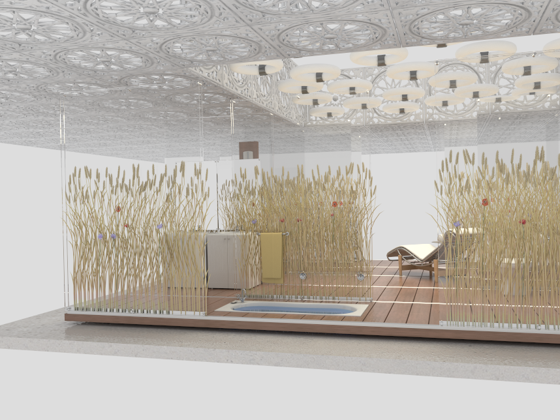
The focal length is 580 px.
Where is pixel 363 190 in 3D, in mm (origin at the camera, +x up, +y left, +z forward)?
(236, -1030, 7125)

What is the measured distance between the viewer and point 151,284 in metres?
6.56

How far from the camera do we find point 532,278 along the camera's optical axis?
17.9ft

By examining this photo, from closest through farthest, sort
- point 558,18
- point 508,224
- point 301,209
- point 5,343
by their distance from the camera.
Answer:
1. point 558,18
2. point 508,224
3. point 5,343
4. point 301,209

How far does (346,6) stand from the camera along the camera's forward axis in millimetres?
4583

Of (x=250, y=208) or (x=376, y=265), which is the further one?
(x=376, y=265)

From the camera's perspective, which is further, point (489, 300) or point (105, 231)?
point (105, 231)

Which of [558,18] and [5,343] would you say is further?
[5,343]

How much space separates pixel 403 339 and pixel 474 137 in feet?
6.95

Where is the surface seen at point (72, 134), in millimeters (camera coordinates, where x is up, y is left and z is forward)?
(899, 2459, 6811)

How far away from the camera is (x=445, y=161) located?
18.5 ft

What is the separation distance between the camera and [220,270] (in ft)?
27.6

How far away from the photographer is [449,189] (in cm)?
565

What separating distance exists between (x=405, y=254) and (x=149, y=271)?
506cm

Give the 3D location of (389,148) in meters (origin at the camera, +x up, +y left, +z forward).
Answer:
(1.85, -3.28, 17.42)

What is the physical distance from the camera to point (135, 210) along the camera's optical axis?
6.60 metres

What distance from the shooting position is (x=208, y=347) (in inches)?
223

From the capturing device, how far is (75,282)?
684cm

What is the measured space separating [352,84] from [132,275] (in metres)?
4.45

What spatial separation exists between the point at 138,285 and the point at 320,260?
2.25 meters

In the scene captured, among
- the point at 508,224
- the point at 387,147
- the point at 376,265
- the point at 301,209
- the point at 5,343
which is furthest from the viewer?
the point at 387,147

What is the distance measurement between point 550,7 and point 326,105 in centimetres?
300

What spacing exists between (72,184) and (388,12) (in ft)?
13.6
